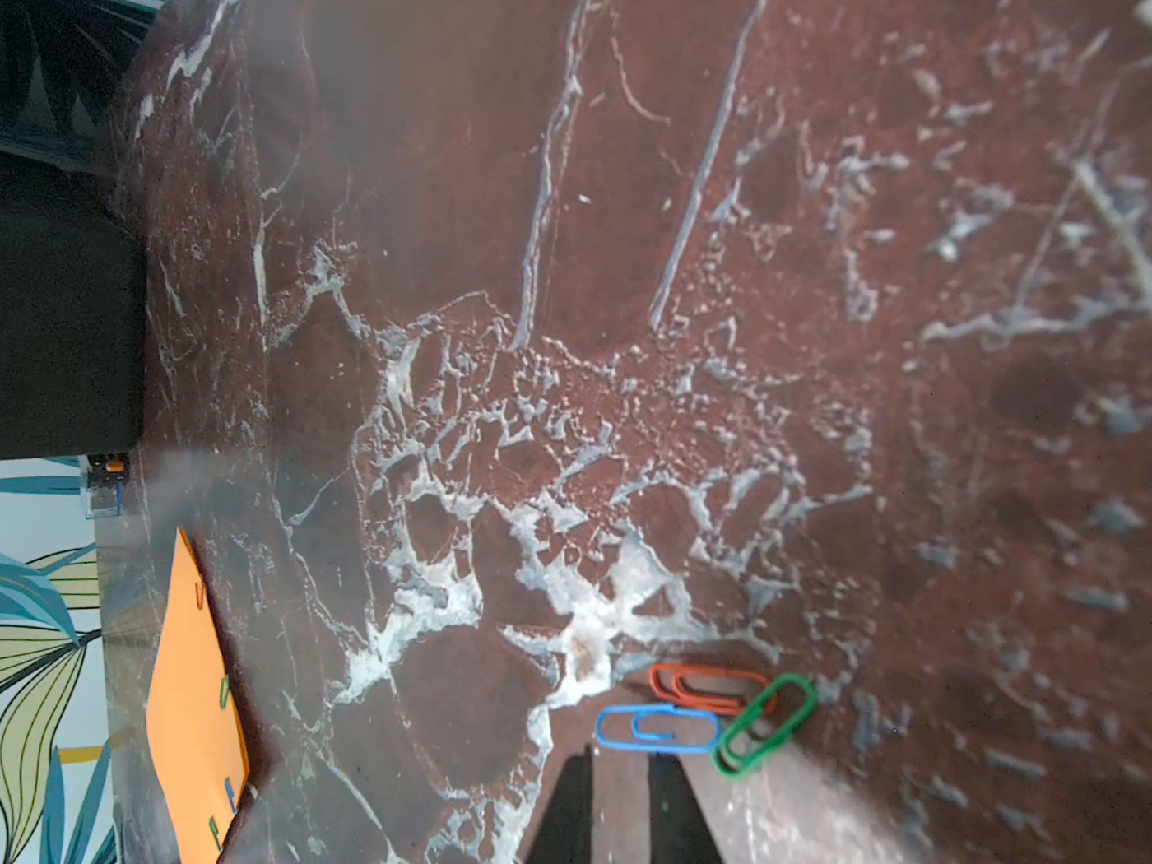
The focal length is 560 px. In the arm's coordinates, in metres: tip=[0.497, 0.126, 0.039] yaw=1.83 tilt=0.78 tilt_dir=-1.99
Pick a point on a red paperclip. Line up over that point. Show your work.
Red paperclip: pixel (720, 703)
Going straight down, the gripper lands at: (690, 730)
Gap right in the picture ≈ 0.007 m
Gap up in the picture ≈ 0.007 m
Picture right, in the arm's axes = (cos(yaw), sin(yaw)) = (cos(1.83), sin(1.83)) = (-0.256, 0.967)
Picture up, in the arm's axes = (-sin(yaw), cos(yaw)) = (-0.967, -0.256)
Move = gap right × picture right + gap up × picture up = 0.007 × (-0.256, 0.967) + 0.007 × (-0.967, -0.256) = (-0.009, 0.005) m
Target = tip + move = (0.497, 0.126) + (-0.009, 0.005) = (0.488, 0.131) m
Length of the move = √((-0.009)² + 0.005²) = 0.010 m
Already lined up (within 0.02 m)? 0.010 < 0.02, so yes
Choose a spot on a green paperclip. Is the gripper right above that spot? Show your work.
Green paperclip: pixel (731, 764)
Going straight down, the gripper lands at: (690, 730)
Gap right in the picture ≈ 0.009 m
Gap up in the picture ≈ -0.004 m
Picture right, in the arm's axes = (cos(yaw), sin(yaw)) = (cos(1.83), sin(1.83)) = (-0.256, 0.967)
Picture up, in the arm's axes = (-sin(yaw), cos(yaw)) = (-0.967, -0.256)
Move = gap right × picture right + gap up × picture up = 0.009 × (-0.256, 0.967) + (-0.004) × (-0.967, -0.256) = (0.002, 0.010) m
Target = tip + move = (0.497, 0.126) + (0.002, 0.010) = (0.499, 0.136) m
Length of the move = √(0.002² + 0.010²) = 0.010 m
Lined up (within 0.02 m)? 0.010 < 0.02, so yes
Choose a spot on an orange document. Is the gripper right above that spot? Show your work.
Orange document: pixel (193, 723)
Going straight down, the gripper lands at: (690, 730)
Gap right in the picture ≈ -0.361 m
Gap up in the picture ≈ -0.103 m
Picture right, in the arm's axes = (cos(yaw), sin(yaw)) = (cos(1.83), sin(1.83)) = (-0.256, 0.967)
Picture up, in the arm's axes = (-sin(yaw), cos(yaw)) = (-0.967, -0.256)
Move = gap right × picture right + gap up × picture up = -0.361 × (-0.256, 0.967) + (-0.103) × (-0.967, -0.256) = (0.192, -0.323) m
Target = tip + move = (0.497, 0.126) + (0.192, -0.323) = (0.689, -0.197) m
Length of the move = √(0.192² + (-0.323)²) = 0.376 m
Lined up (within 0.02 m)? 0.376 ≥ 0.02, so no
